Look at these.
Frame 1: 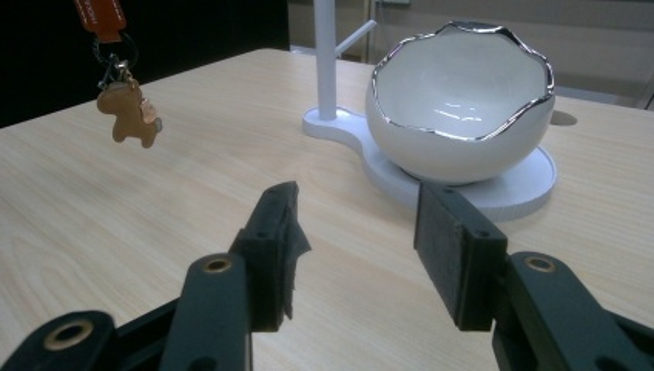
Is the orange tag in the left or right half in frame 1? left
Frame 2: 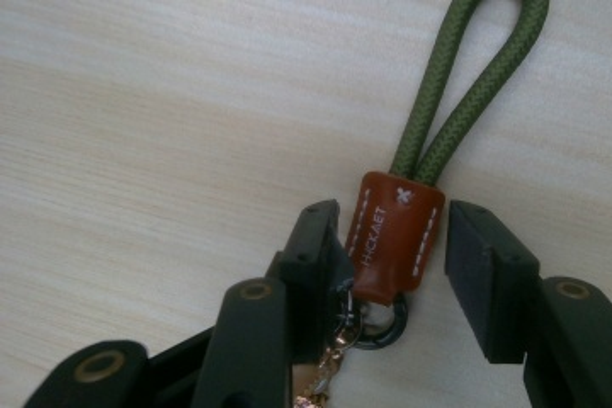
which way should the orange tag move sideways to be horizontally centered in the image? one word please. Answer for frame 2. left
